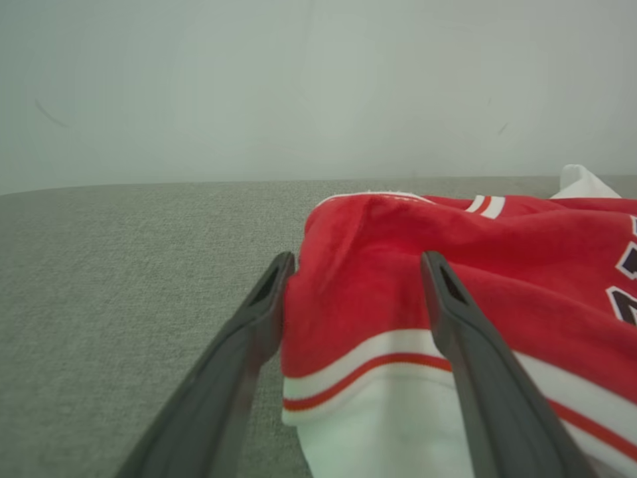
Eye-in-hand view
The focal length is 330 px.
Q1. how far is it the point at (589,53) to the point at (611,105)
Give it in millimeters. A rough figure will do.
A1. 91

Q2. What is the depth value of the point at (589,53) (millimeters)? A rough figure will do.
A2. 363

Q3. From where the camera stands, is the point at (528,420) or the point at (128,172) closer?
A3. point at (528,420)

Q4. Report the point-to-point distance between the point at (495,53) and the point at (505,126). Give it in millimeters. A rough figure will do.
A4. 96

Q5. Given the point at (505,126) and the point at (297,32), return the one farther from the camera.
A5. point at (505,126)

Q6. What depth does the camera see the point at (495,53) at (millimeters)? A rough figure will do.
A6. 366

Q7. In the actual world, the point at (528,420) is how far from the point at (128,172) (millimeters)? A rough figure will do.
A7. 487

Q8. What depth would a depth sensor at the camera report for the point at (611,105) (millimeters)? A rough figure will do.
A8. 399

